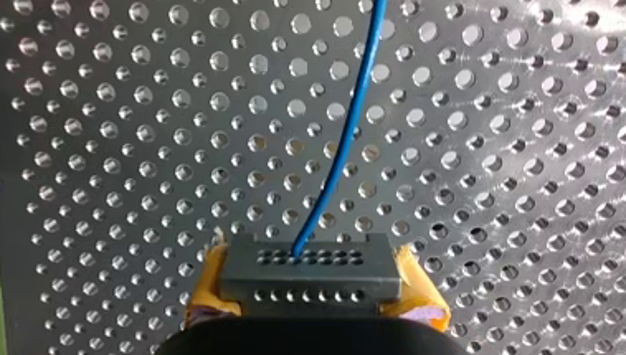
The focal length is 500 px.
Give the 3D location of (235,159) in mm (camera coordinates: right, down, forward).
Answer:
(-42, -10, 267)

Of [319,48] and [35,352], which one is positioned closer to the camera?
[319,48]

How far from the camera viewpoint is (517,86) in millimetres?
241

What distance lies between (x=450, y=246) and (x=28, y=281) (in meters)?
0.252

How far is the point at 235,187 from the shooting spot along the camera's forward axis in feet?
0.884

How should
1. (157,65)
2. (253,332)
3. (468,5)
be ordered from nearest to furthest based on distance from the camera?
1. (253,332)
2. (468,5)
3. (157,65)

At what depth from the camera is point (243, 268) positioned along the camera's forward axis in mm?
113

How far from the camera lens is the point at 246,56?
0.247m

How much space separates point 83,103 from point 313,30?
0.127m

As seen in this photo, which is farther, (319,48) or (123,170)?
(123,170)

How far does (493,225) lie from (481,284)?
0.037 metres

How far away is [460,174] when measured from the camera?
0.257 meters

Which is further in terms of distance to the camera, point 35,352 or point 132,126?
point 35,352

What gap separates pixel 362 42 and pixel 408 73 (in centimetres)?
2.7

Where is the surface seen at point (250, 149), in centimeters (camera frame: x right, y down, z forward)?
(-3.3, -1.5, 26.2)

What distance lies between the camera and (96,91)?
0.850 ft

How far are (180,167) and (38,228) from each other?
97 mm

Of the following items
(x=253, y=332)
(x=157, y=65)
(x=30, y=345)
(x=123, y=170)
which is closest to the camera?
(x=253, y=332)

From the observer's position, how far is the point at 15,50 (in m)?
0.256

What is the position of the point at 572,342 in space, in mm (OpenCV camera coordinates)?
(147, 94, 284)

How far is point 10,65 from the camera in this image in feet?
0.853

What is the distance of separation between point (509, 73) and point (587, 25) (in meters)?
0.038

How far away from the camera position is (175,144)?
10.41 inches
